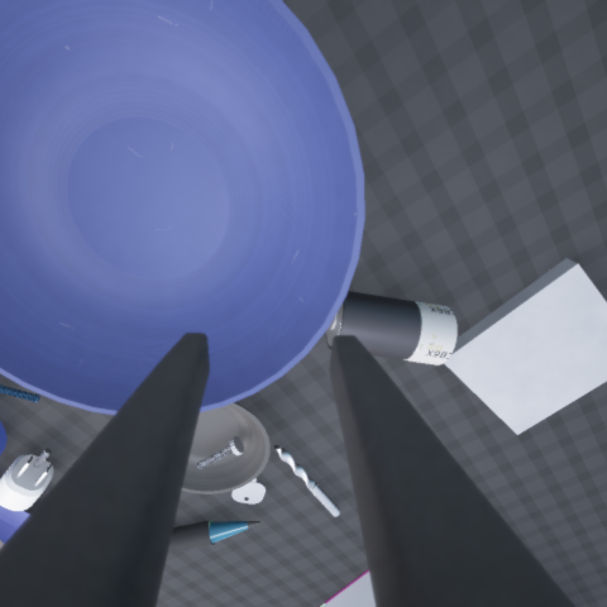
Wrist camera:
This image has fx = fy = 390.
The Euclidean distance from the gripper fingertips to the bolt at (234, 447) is 0.166 m.
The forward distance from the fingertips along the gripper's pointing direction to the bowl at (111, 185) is 0.104 m.
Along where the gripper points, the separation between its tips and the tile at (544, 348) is 0.102 m.
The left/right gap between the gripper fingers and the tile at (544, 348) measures 0.162 m right.
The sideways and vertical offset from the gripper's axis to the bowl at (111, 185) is 0.079 m left and 0.026 m up.
